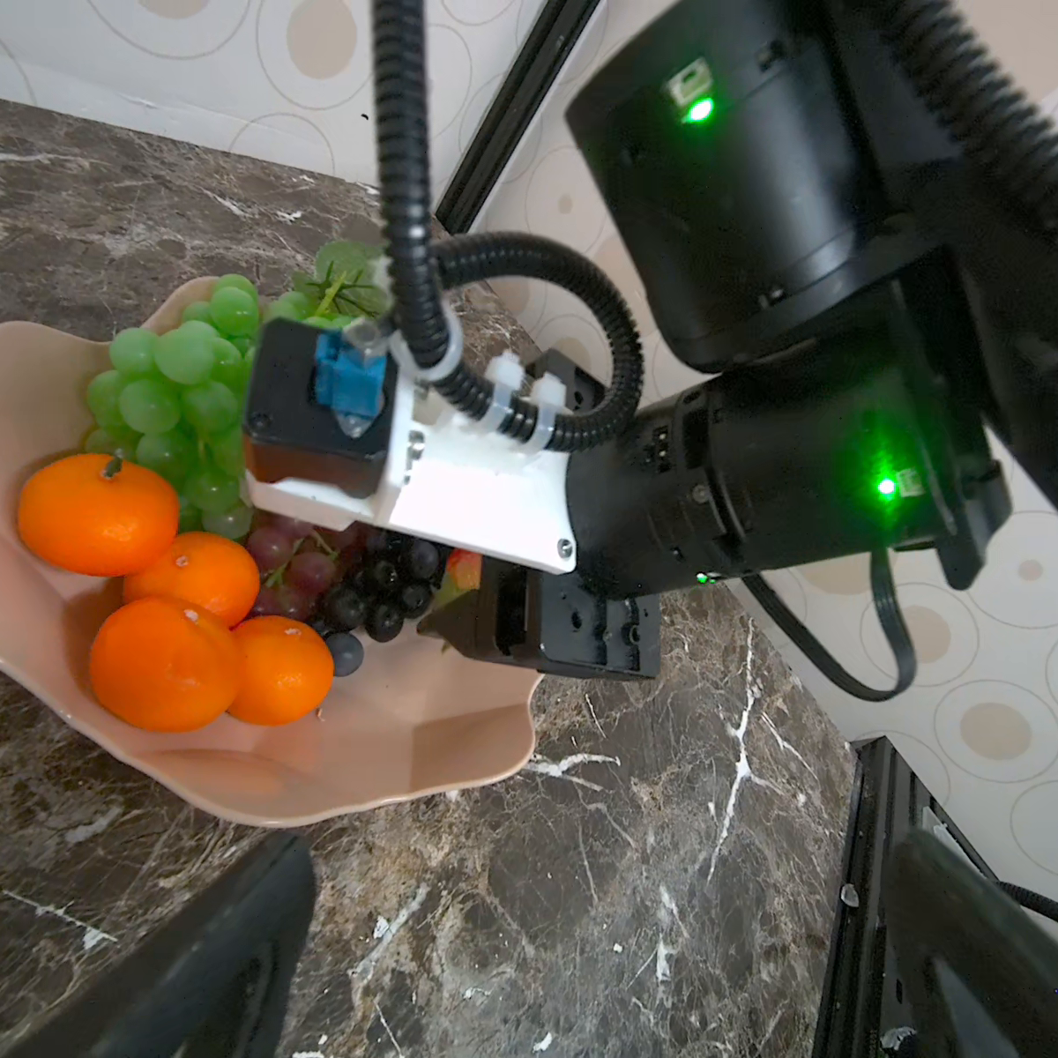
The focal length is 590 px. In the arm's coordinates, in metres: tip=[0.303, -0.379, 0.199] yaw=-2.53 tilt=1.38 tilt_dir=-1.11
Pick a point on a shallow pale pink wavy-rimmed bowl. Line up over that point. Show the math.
Shallow pale pink wavy-rimmed bowl: pixel (346, 778)
Spot straight below the gripper: below the image
Gap right in the image ≈ -0.005 m
Gap up in the image ≈ 0.071 m
Image right, in the arm's axes = (cos(yaw), sin(yaw)) = (cos(-2.53), sin(-2.53)) = (-0.819, -0.574)
Image up, in the arm's axes = (-sin(yaw), cos(yaw)) = (0.574, -0.819)
Move = gap right × image right + gap up × image up = -0.005 × (-0.819, -0.574) + 0.071 × (0.574, -0.819) = (0.045, -0.055) m
Target = tip + move = (0.303, -0.379) + (0.045, -0.055) = (0.348, -0.434) m
Distance to move = √(0.045² + (-0.055)²) = 0.071 m
Lined up before the move (within 0.02 m)? 0.071 ≥ 0.02, so no
